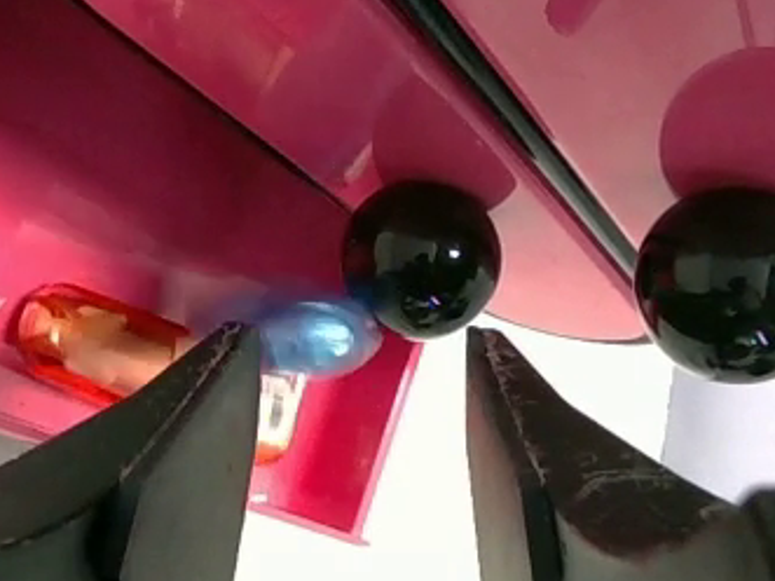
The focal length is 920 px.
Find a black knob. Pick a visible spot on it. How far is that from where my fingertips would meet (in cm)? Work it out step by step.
Where the fingertips would meet: at (358, 346), depth ≈ 14.9 cm
Black knob: at (734, 279), depth ≈ 13.6 cm
Forward = object depth - fingertip depth = 13.6 - 14.9 = -1.3 cm
Right of the fingertips ≈ 5.6 cm
Down from the fingertips ≈ -1.1 cm
Total distance = √(forward² + right² + down²) = √((-1.3)² + 5.6² + (-1.1)²) = 5.9 cm
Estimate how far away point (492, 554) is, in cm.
10.7
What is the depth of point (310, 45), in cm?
13.8
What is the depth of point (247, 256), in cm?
25.0
